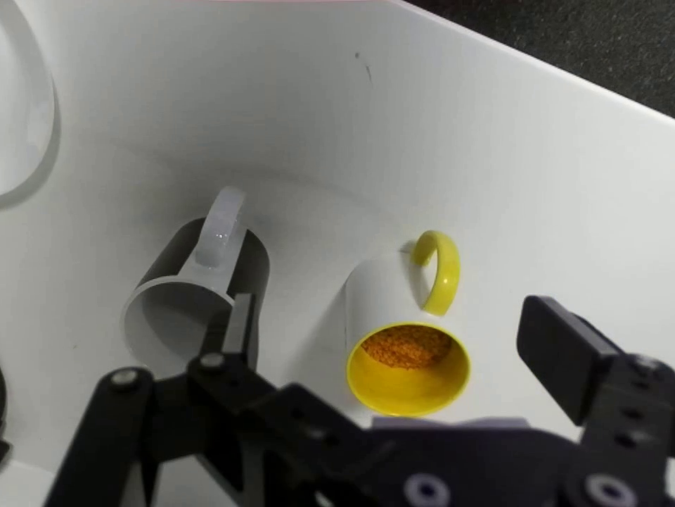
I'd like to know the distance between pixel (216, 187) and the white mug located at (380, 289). 14.4 cm
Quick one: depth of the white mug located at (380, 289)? 34.2 cm
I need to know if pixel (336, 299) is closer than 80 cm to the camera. yes
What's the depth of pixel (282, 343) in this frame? 42.9 cm
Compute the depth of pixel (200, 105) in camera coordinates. 33.2 cm
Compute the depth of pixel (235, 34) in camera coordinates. 31.1 cm
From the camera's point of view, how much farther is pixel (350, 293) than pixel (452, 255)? 5.8 cm
